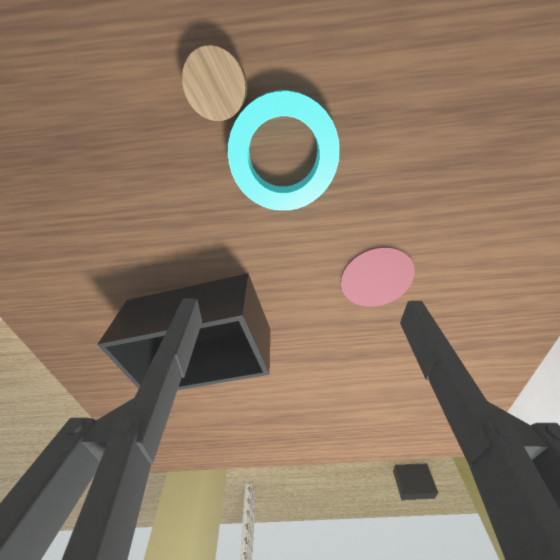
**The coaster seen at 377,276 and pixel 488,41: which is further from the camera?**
The coaster seen at 377,276.

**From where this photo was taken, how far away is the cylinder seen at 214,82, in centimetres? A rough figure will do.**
Somewhere near 26 cm.

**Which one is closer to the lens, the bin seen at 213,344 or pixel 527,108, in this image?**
Pixel 527,108 is the nearer one.

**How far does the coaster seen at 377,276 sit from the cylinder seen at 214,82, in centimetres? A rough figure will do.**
Roughly 31 cm.

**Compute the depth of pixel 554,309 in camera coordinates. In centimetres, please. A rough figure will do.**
46 cm, roughly.

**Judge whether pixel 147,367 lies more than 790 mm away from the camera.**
No

